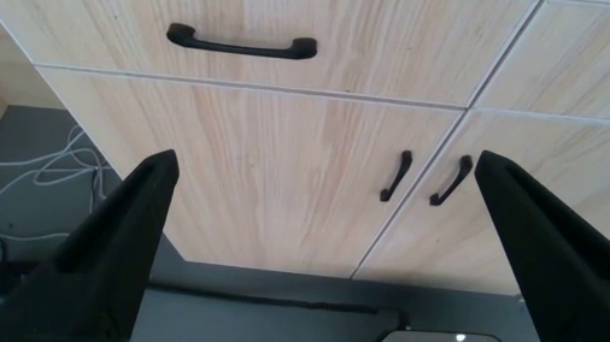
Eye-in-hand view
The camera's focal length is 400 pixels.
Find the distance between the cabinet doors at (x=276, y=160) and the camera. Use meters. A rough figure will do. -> approx. 0.53 m
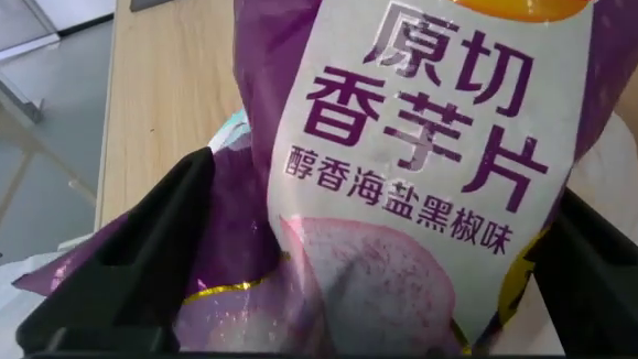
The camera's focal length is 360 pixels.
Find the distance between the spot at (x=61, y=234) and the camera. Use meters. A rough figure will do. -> approx. 1.60 m
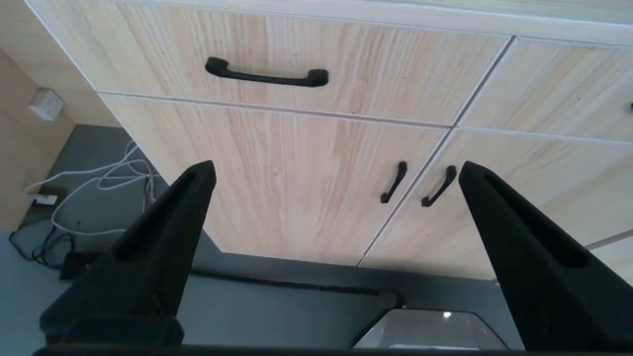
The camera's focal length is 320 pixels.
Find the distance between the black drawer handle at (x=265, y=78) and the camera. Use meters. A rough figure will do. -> approx. 0.34 m
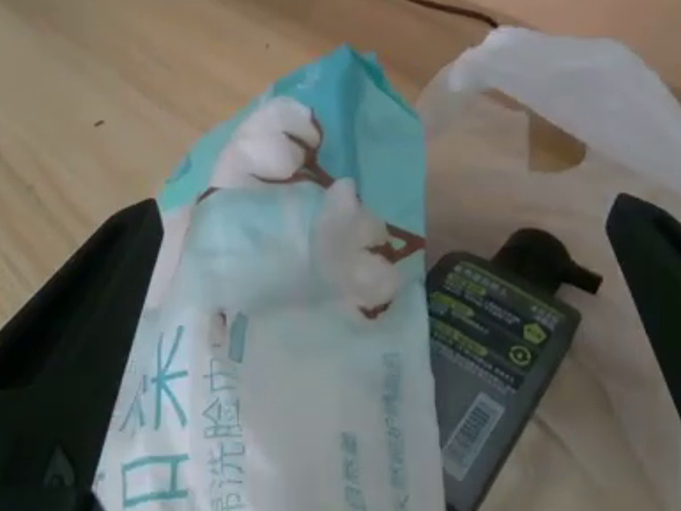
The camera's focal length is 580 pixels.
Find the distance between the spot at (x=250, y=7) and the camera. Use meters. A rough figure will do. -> approx. 0.53 m
